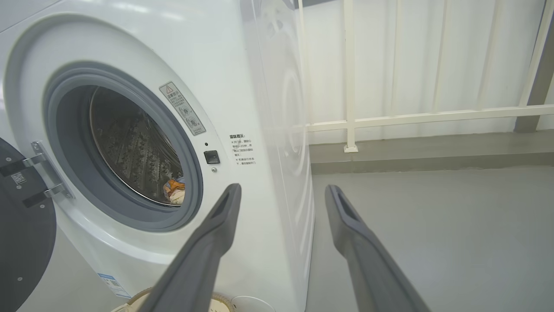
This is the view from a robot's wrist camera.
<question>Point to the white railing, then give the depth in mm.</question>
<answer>(x=411, y=117), 1038 millimeters</answer>
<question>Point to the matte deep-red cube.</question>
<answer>not in this picture</answer>
